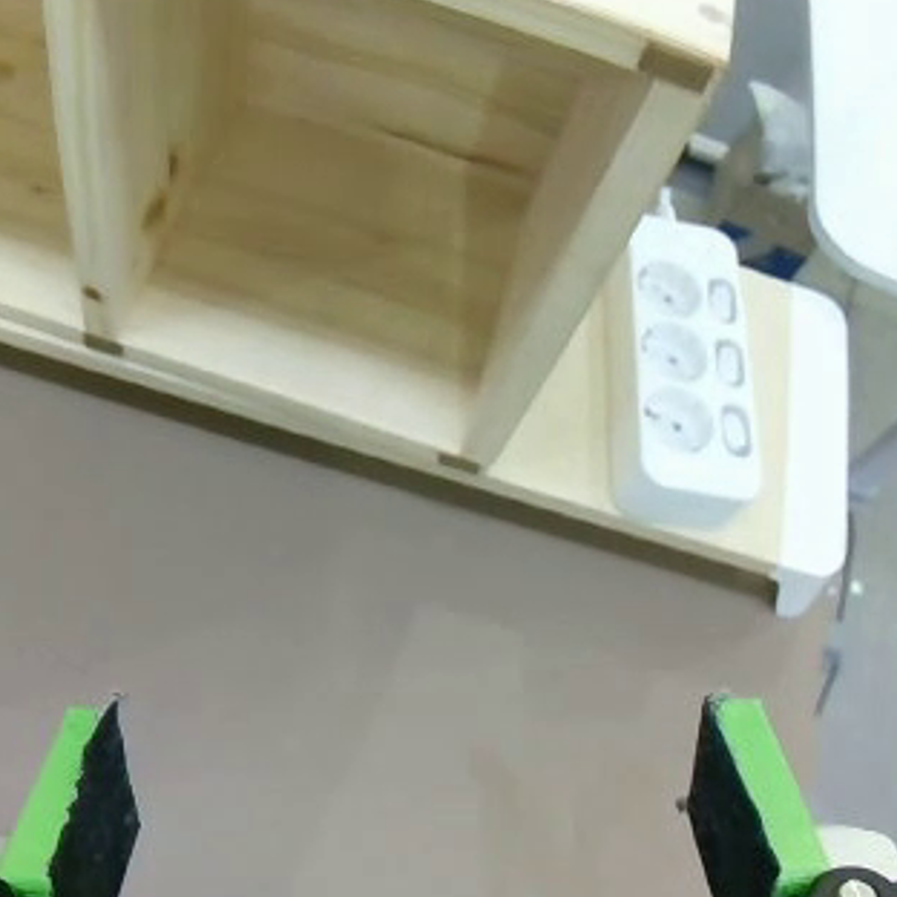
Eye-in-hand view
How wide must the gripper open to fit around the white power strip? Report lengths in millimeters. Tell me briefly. About 78 millimetres.
